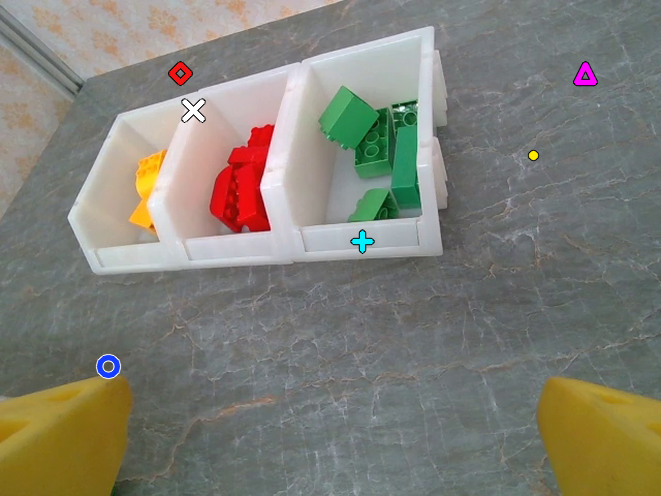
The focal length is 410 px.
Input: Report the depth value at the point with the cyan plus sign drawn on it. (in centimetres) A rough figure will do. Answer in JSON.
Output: {"value_cm": 30}
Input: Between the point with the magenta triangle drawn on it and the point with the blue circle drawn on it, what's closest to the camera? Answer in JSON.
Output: {"value": "point with the magenta triangle drawn on it"}
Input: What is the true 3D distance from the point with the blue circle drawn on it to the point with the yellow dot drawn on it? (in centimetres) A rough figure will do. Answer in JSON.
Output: {"value_cm": 43}
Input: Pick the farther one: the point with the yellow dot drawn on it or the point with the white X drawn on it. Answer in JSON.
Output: {"value": "point with the white X drawn on it"}
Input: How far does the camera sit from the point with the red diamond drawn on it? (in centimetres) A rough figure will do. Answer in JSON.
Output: {"value_cm": 63}
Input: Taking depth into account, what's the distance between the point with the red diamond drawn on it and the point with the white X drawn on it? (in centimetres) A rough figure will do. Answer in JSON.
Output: {"value_cm": 28}
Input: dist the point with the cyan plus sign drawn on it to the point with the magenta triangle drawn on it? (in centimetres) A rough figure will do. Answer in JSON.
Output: {"value_cm": 24}
